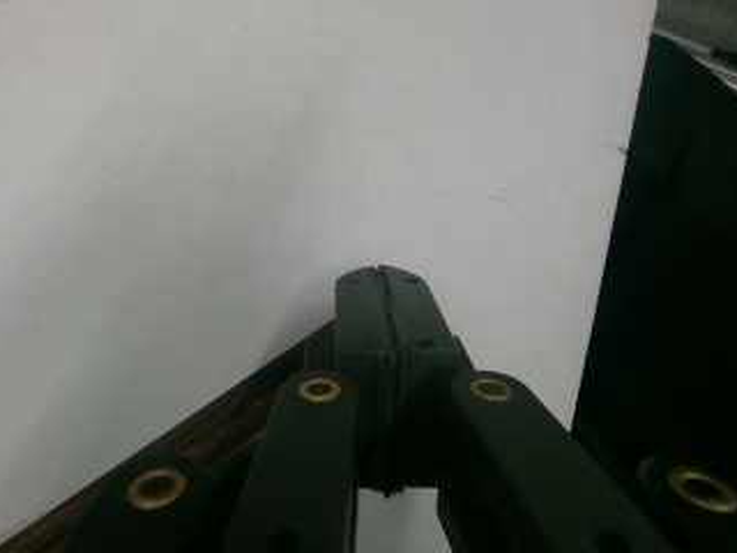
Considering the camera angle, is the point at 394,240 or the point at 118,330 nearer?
the point at 118,330

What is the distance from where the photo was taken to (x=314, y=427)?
63mm

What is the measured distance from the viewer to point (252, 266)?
121 mm

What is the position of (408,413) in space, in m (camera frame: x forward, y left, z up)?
(0.075, -0.006, -0.020)

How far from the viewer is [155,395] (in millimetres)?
106

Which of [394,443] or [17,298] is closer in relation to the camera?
[394,443]

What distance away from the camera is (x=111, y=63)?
13.5 cm

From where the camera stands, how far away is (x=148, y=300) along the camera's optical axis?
11.3 cm

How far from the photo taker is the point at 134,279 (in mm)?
115

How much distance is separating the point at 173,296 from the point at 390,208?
0.194 ft

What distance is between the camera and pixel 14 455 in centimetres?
9.7

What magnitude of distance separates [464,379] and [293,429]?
26 millimetres

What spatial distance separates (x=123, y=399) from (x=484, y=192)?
105mm

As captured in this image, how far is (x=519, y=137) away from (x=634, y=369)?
0.126 m

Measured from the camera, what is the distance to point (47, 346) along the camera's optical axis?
0.106 metres

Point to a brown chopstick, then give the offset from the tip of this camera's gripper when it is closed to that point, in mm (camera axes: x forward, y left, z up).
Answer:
(224, 427), offset (-25, 27, -20)

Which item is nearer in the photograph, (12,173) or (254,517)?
(254,517)

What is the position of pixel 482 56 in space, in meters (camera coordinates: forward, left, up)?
(0.158, -0.035, 0.068)
